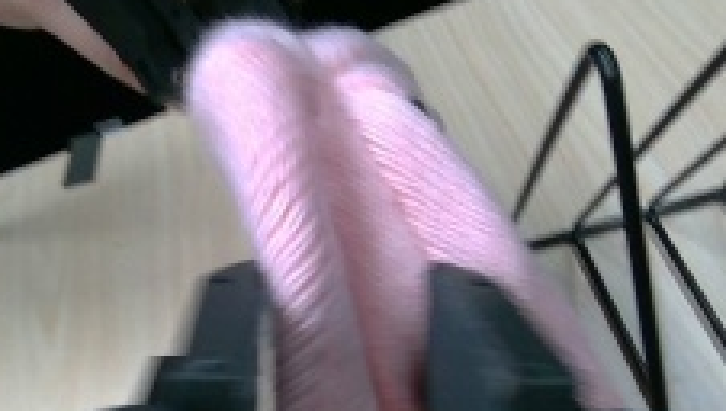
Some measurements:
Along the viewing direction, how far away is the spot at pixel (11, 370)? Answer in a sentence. The depth of the spot at pixel (11, 370) is 33.1 centimeters.
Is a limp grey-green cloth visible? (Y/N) N
